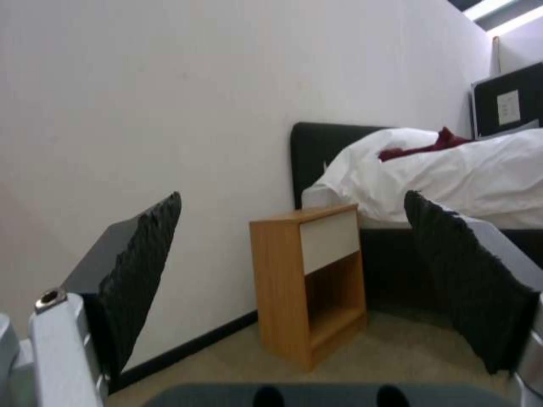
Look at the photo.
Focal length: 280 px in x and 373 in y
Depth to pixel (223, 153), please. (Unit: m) Roughly 1.381m.
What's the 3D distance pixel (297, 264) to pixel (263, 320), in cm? roughly 30.5cm
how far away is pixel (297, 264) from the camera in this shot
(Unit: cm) About 99.2cm from the camera.
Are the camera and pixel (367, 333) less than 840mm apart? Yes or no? no
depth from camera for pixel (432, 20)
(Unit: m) 2.956m or so.
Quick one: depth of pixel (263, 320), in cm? It's roughly 117.5cm from the lens.
